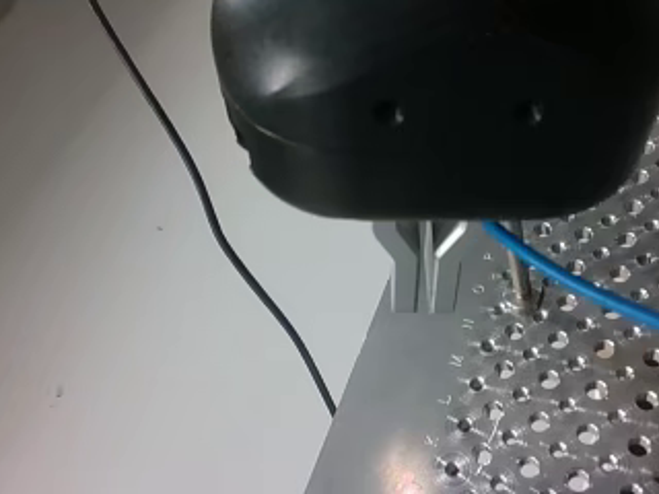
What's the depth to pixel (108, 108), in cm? 176.5 cm
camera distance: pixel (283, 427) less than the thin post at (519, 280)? no
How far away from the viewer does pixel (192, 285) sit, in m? 1.286 m
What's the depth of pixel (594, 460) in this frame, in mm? 247 mm
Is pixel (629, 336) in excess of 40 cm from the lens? no
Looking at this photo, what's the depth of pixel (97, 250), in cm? 144.9 cm
